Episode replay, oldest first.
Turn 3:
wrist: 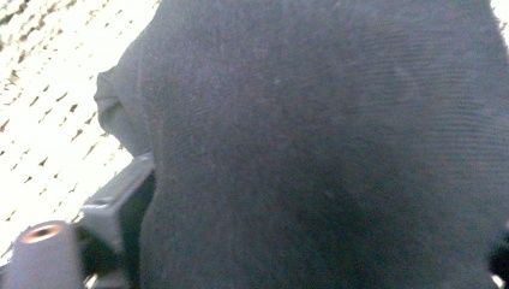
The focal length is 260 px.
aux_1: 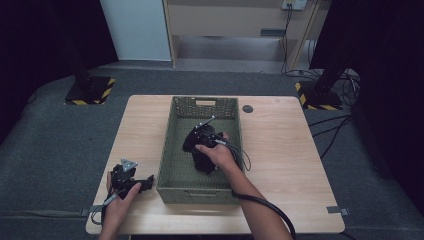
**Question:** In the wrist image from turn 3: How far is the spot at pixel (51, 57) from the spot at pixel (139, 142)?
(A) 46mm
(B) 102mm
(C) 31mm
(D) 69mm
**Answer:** D

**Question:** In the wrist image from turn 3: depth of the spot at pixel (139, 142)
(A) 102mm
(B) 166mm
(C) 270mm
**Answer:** A

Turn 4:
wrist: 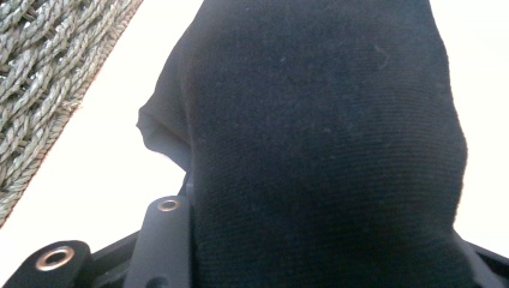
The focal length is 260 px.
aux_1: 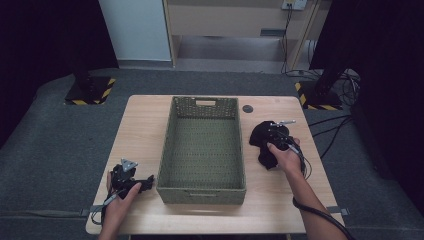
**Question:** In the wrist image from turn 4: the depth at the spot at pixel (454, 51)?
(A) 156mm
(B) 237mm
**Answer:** A

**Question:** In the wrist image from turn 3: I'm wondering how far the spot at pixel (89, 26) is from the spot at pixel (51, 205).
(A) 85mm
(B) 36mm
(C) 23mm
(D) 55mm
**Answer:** A

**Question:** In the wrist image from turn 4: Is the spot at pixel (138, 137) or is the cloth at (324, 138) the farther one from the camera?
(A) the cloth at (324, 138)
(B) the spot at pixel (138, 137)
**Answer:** B

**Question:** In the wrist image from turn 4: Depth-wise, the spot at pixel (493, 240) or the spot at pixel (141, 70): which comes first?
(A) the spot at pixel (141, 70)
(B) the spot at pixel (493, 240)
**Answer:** B

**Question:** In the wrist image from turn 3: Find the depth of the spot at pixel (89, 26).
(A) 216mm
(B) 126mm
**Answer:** B

